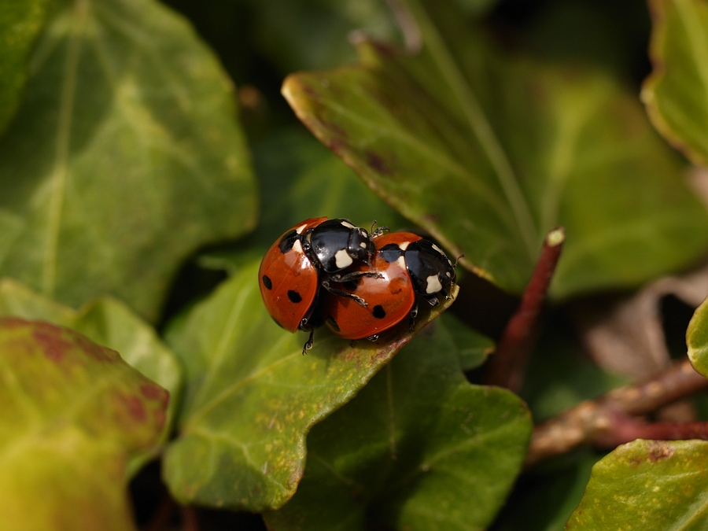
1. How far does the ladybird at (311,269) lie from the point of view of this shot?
2.2 inches
